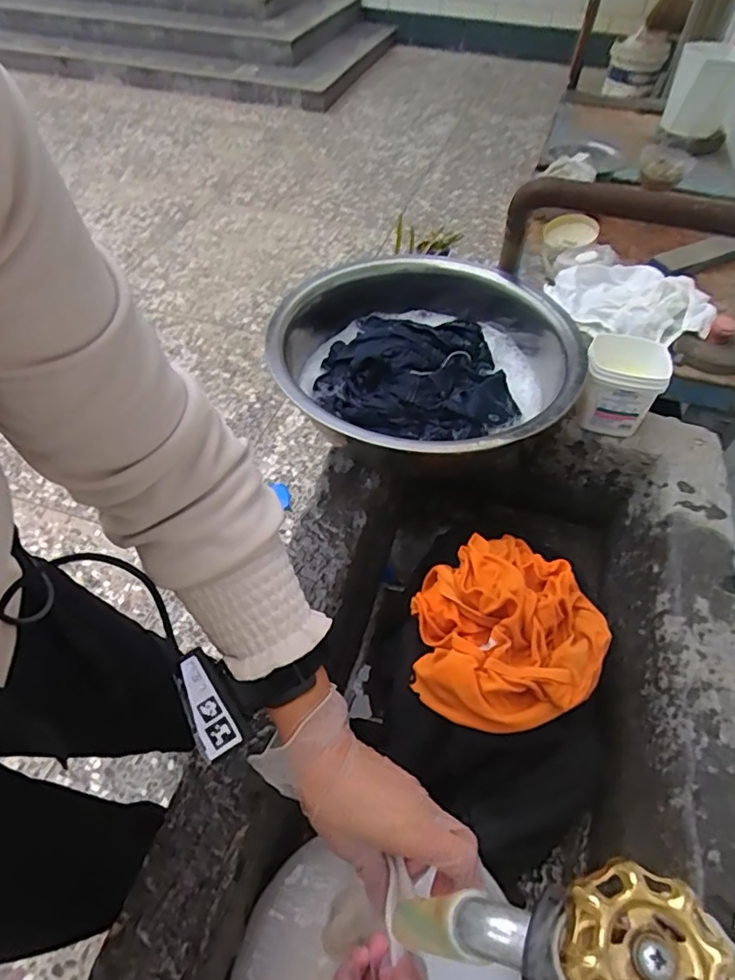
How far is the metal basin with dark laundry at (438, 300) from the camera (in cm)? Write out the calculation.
Edge pixels: (265, 343), (585, 367)
Real span: about 40.3 cm
Span in pixels = sqrt((585 - 265)^2 + (367 - 343)^2) = 321 px
Focal length: about 560 px
Depth = focal length * real span / span in pixels = 560 * 40.3 / 321 = 70.3 cm
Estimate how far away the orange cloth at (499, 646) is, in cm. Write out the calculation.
Edge pixels: (419, 633), (611, 634)
Real span: about 18.7 cm
Span in pixels = sqrt((611 - 419)^2 + (634 - 633)^2) = 192 px
Depth = focal length * real span / span in pixels = 560 * 18.7 / 192 = 54.5 cm
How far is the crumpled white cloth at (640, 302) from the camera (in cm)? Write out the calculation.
Edge pixels: (554, 276), (707, 334)
Real span: about 27.8 cm
Span in pixels = sqrt((707 - 554)^2 + (334 - 276)^2) = 164 px
Depth = focal length * real span / span in pixels = 560 * 27.8 / 164 = 94.9 cm
